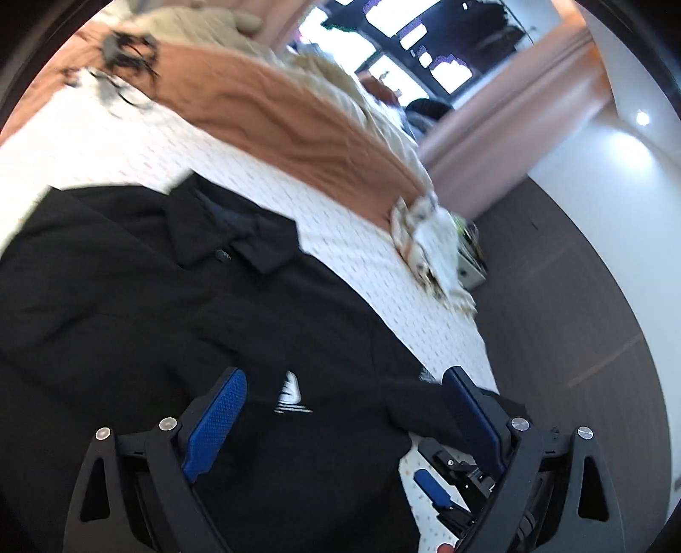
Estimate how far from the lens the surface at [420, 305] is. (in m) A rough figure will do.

0.57 meters.

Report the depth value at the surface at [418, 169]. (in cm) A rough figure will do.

77 centimeters.

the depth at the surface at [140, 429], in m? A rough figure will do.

0.14 meters.

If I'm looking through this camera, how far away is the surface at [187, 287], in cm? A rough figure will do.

23 centimeters.

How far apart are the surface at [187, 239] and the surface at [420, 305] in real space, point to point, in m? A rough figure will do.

0.48 meters.

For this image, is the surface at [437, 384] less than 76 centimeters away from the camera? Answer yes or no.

Yes.

